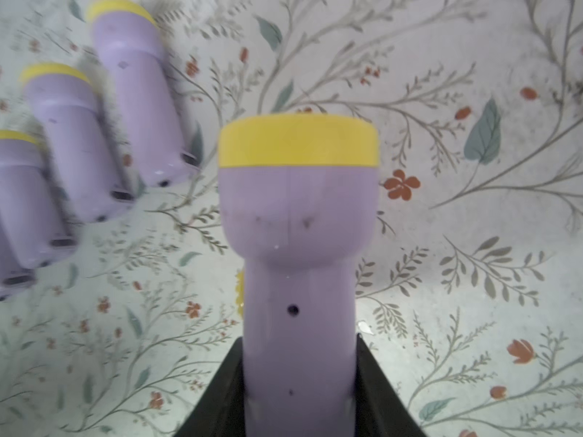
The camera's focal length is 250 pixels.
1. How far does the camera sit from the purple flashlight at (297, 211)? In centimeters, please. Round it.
6
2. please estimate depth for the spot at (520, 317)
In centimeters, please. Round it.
13
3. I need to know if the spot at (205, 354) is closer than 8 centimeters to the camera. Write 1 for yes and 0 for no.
0
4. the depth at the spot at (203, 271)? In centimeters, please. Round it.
20
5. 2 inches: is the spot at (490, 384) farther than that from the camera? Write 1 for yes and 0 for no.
1
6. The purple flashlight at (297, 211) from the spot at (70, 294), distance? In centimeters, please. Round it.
30
